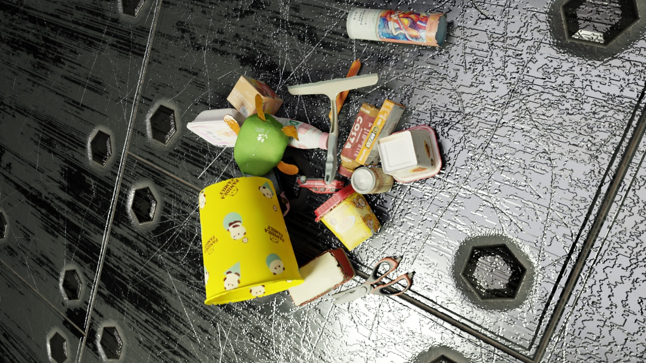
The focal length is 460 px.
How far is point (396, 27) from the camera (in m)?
0.991
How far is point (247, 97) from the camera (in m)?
1.175
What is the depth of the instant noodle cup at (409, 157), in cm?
99.1
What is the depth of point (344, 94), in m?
1.111
